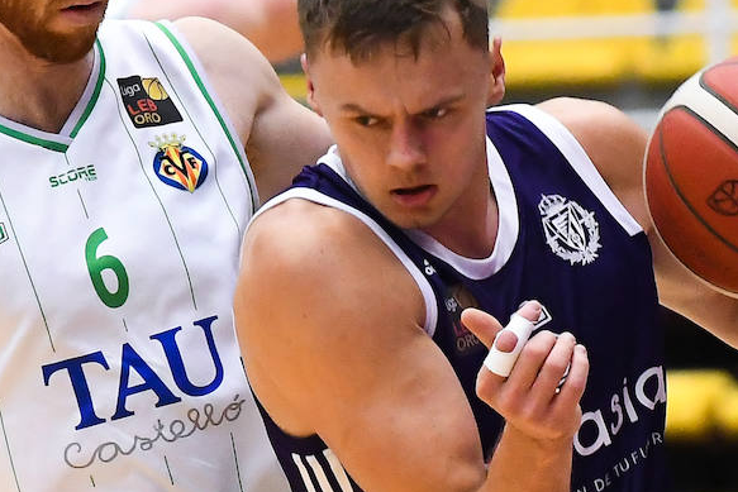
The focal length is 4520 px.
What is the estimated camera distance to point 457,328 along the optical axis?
229 inches

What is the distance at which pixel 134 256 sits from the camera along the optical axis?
20.6ft

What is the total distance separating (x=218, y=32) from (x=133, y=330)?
0.74 metres

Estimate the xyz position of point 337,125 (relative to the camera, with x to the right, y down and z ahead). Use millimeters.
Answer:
(-40, -152, 5708)

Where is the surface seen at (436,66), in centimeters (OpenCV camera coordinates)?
(8, -22, 555)

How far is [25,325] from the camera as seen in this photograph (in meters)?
6.19

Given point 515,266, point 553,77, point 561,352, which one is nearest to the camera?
point 561,352

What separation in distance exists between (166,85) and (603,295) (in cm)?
87

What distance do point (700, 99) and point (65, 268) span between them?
977 millimetres

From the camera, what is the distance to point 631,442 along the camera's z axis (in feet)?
19.9

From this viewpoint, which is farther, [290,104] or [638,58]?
[638,58]

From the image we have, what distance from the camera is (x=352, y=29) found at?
220 inches

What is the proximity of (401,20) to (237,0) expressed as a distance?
2526 millimetres

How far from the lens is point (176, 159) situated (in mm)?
6472

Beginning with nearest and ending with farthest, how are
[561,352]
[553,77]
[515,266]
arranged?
[561,352] → [515,266] → [553,77]

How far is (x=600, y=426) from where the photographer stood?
19.6ft

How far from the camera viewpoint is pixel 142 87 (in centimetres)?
658

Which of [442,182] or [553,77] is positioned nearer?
[442,182]

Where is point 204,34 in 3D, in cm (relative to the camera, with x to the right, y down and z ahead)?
(-25, -32, 681)

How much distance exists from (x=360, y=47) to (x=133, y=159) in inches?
36.2

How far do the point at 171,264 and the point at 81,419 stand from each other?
261mm

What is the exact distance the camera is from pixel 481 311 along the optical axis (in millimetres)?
5506
